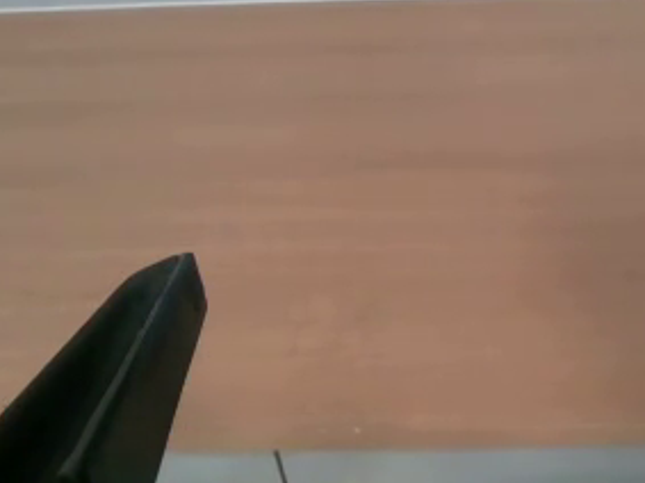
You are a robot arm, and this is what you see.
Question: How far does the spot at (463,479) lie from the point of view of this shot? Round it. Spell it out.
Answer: Sixteen inches

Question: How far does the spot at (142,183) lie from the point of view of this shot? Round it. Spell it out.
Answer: Twenty-three inches

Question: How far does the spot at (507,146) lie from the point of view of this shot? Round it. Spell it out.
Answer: Twenty-three inches

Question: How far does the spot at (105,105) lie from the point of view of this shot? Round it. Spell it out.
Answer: Twenty-seven inches

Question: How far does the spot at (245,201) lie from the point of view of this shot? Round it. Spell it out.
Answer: Twenty-one inches

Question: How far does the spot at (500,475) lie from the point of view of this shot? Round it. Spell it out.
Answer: Sixteen inches

